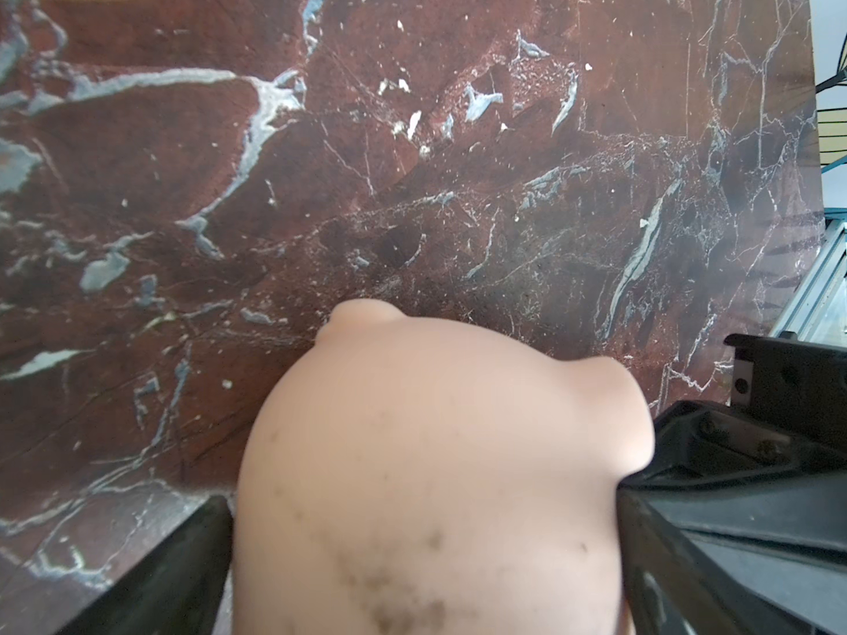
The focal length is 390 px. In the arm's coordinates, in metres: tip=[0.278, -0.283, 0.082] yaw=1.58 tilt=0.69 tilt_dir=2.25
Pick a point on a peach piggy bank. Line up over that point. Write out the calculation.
Peach piggy bank: pixel (442, 452)
Going straight down, the gripper lands at: (420, 508)
Offset right in the image ≈ -0.005 m (measured in the arm's xy plane; from this camera angle, the point appears right of the landing spot)
Offset up in the image ≈ 0.022 m
Image right, in the arm's axes = (cos(yaw), sin(yaw)) = (cos(1.58), sin(1.58)) = (-0.009, 1.000)
Image up, in the arm's axes = (-sin(yaw), cos(yaw)) = (-1.000, -0.009)
Move = offset right * image right + offset up * image up = -0.005 * (-0.009, 1.000) + 0.022 * (-1.000, -0.009) = (-0.022, -0.005) m
Target = tip + move = (0.278, -0.283) + (-0.022, -0.005) = (0.256, -0.288) m
Length of the move = sqrt((-0.022)^2 + (-0.005)^2) = 0.023 m
Lined up to begin with (within 0.02 m)? 0.023 >= 0.02, so no
